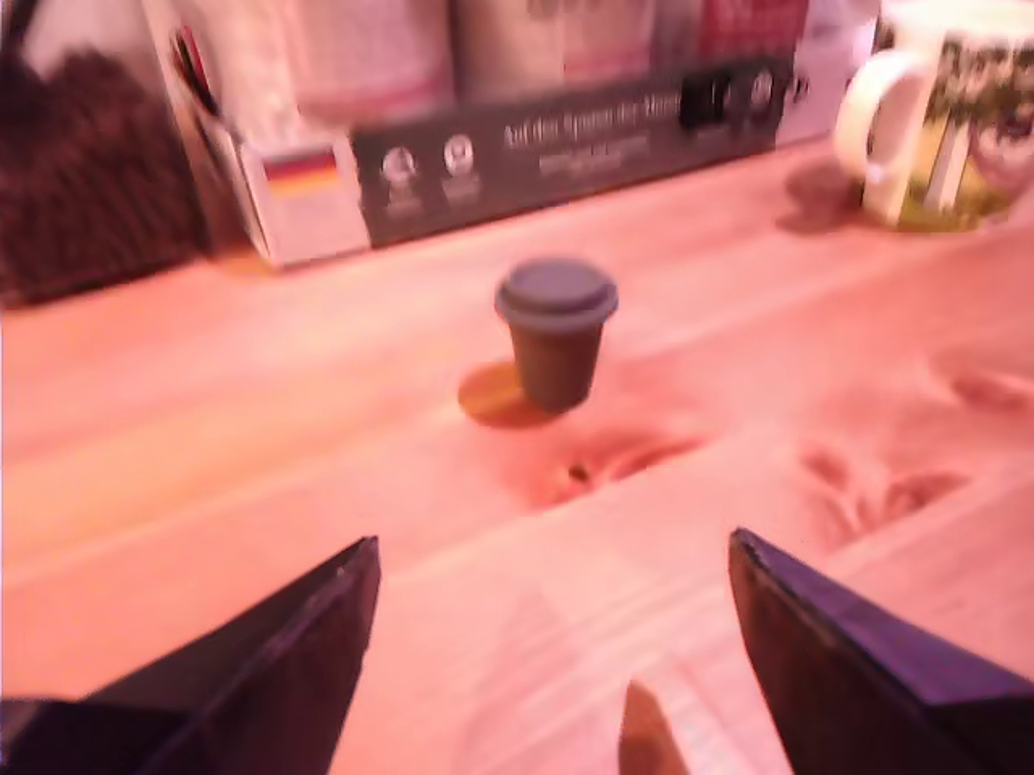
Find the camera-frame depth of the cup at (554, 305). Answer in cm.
19.6

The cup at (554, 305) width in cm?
2.9

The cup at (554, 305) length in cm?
4.2

